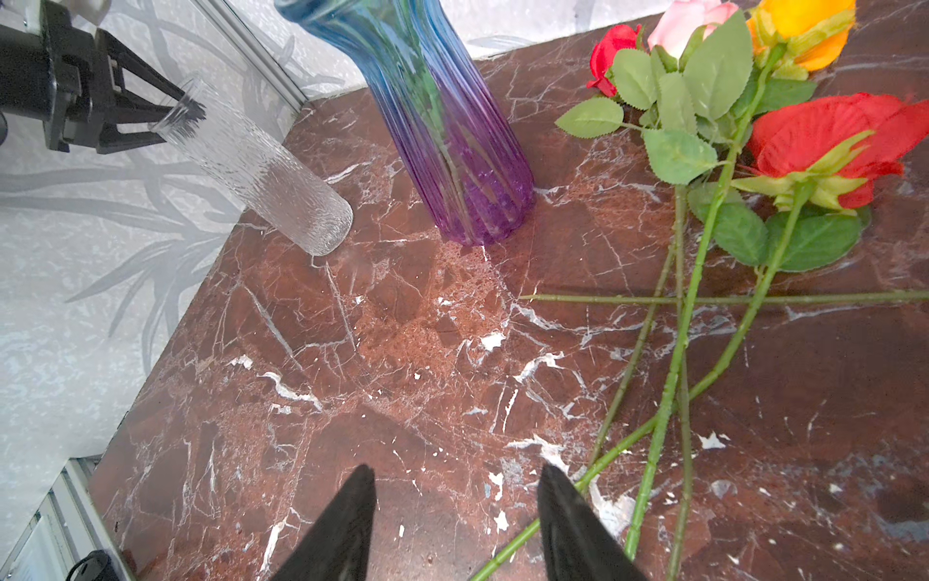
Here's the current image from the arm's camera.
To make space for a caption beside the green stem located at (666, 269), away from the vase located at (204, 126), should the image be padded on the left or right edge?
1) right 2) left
1)
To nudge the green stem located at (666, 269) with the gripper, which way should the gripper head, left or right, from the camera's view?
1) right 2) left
1)
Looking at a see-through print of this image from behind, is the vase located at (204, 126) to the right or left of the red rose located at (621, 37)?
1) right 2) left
1)
